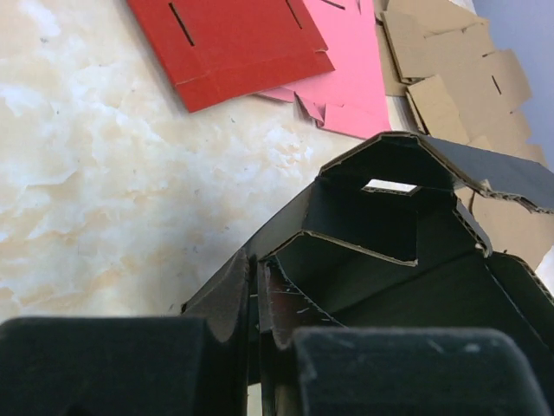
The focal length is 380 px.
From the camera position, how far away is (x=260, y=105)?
0.303 m

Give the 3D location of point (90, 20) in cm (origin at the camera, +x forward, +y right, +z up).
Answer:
(23.6, -12.2, 12.2)

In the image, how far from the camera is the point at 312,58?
0.335 metres

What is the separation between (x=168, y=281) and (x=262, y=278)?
130 millimetres

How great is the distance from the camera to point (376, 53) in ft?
1.355

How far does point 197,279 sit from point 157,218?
0.046 meters

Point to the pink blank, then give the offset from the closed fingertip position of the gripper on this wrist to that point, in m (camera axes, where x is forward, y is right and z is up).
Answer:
(356, 78), offset (0.232, 0.087, 0.150)

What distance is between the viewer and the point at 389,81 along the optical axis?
0.421m

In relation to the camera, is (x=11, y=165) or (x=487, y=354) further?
(x=11, y=165)

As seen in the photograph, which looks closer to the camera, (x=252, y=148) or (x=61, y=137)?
(x=61, y=137)

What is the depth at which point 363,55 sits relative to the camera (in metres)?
0.399

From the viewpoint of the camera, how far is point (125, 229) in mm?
215

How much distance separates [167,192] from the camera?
23.6 cm

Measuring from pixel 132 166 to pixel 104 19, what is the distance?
105 mm

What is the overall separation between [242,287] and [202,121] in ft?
0.621

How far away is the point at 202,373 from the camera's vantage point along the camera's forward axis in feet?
0.110

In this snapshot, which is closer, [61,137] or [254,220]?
[61,137]

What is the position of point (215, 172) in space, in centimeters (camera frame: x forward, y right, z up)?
(26.1, -4.4, 2.5)
